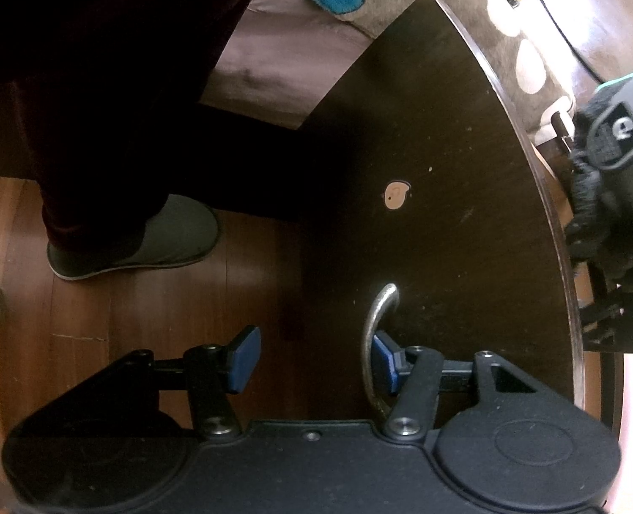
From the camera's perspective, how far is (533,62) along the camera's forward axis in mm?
272

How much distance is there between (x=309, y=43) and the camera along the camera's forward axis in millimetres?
254

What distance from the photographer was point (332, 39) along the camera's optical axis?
253 millimetres

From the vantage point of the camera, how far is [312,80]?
0.29 m

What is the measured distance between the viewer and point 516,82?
0.970 feet

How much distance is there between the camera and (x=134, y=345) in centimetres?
35.5

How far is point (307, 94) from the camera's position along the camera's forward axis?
1.009 ft

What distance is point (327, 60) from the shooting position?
275 millimetres

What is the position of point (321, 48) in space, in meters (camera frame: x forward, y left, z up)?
(0.261, -0.006, 0.206)

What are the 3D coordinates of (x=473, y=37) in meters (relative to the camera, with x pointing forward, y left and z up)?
(0.246, -0.169, 0.238)

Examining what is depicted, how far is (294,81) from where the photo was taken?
290 mm

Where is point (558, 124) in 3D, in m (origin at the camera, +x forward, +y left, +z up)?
(0.239, -0.258, 0.144)
